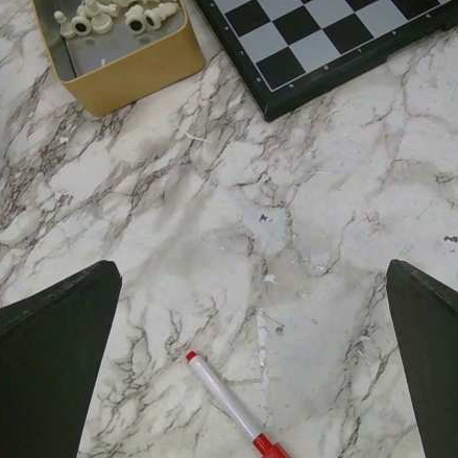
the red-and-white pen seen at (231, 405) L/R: left
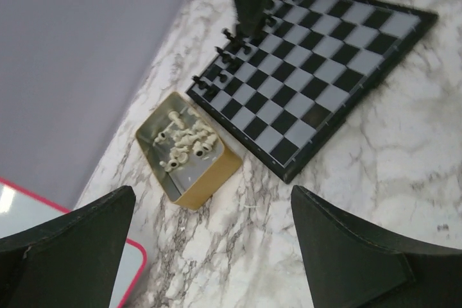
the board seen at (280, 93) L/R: right
